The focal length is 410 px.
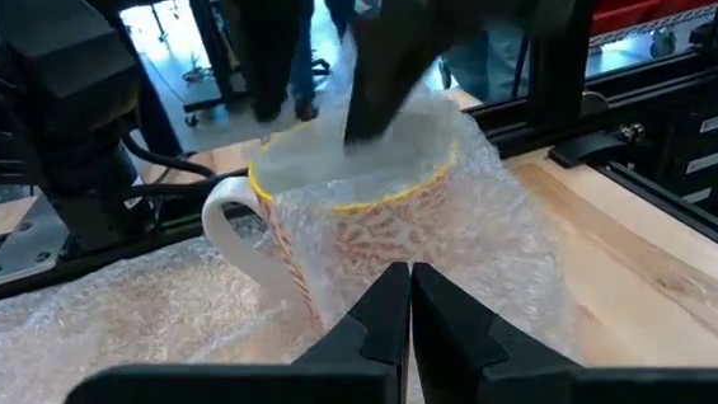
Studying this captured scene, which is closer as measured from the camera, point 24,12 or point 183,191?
point 24,12

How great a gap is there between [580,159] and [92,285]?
0.368m

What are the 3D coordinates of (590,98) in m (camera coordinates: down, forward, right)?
(-0.087, 0.338, 0.195)

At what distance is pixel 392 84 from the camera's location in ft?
0.470

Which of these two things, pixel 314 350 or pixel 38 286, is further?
pixel 38 286

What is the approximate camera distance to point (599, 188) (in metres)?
0.289

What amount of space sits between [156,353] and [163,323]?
22mm

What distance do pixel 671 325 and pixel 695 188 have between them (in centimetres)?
29.7

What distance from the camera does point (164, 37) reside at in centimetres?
286.1

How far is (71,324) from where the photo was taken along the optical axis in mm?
259

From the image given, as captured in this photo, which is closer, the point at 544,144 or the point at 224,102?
the point at 544,144

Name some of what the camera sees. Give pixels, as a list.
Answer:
- yellow-rimmed mug [347, 228]

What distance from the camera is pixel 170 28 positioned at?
2.827 metres

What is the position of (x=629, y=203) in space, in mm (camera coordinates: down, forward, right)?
(1, 270, 184)

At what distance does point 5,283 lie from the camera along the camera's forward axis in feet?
0.903

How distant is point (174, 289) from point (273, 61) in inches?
6.51

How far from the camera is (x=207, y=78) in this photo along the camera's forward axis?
2703mm

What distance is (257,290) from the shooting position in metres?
0.263
